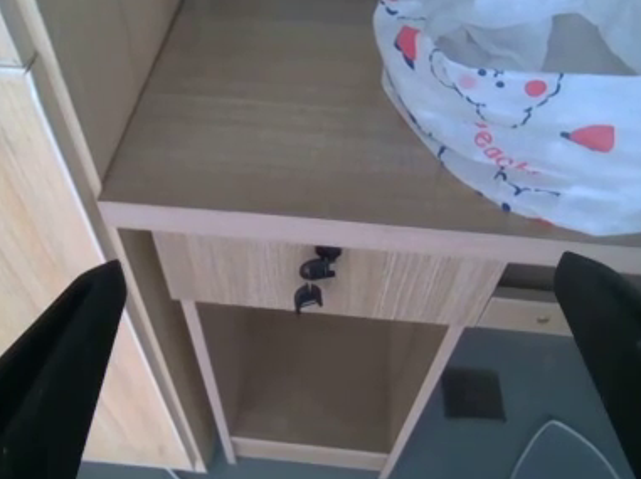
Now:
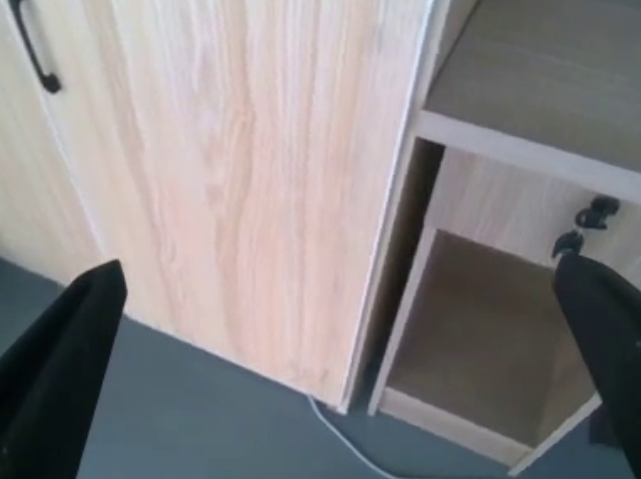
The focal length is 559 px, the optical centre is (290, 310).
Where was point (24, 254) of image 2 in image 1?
out of view
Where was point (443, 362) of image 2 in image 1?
[285, 392]
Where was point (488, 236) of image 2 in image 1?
[237, 298]
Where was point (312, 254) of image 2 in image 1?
hidden
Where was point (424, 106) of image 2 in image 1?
[100, 196]
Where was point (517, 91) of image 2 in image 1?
[204, 151]
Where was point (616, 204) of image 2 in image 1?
[336, 250]
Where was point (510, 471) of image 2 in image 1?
[380, 476]
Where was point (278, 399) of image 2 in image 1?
[133, 477]
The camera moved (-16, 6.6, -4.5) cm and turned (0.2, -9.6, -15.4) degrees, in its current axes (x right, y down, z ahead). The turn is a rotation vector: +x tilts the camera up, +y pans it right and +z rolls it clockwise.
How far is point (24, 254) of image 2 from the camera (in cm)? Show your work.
Match in image 1: out of view, so can't triangulate
Estimated depth: about 103.7 cm
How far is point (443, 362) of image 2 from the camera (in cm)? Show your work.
Match in image 1: (285, 392)
Lens distortion: small
Corrected for the turn = (285, 392) rotated by (-0.2, 9.6, 15.4) degrees = (356, 403)
Shift in x = 356 - 443 = -87 px
Pixels from centre = 356 - 290 = 66 px
Depth = (focal length * move right - pixels from centre * move ahead) / shift = (559 * (-16) - 66 * (-4.5)) / (-87) = (-8944 - (-297)) / (-87) = -8647 / (-87) = 99.4 cm
